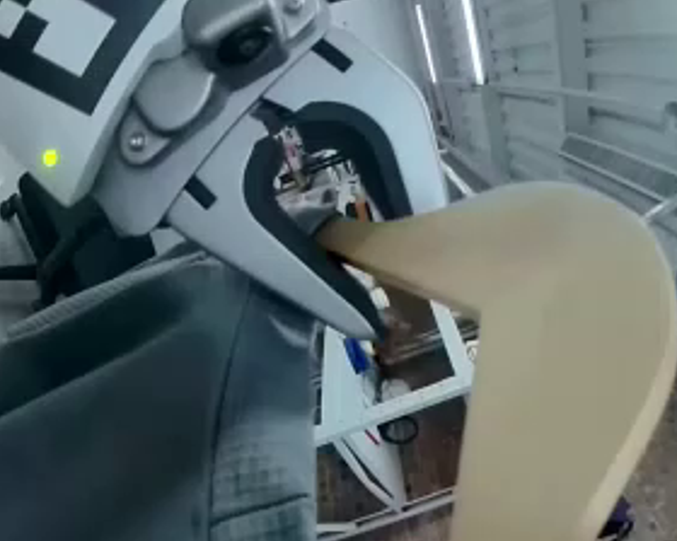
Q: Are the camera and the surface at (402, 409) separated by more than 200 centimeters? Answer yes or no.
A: No
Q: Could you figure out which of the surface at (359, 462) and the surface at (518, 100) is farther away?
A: It would be the surface at (518, 100).
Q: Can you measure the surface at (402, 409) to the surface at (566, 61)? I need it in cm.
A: Straight line: 248.4 centimeters.
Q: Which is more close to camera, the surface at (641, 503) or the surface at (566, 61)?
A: The nearer one is the surface at (641, 503).
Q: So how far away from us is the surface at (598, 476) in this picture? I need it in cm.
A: The surface at (598, 476) sits about 5.2 centimeters away.
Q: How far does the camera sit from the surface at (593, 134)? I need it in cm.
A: I'd say 216.8 centimeters.
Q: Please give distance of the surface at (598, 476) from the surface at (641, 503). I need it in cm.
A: About 148.5 centimeters apart.
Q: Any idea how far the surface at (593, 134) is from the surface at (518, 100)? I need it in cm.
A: They're about 140.2 centimeters apart.
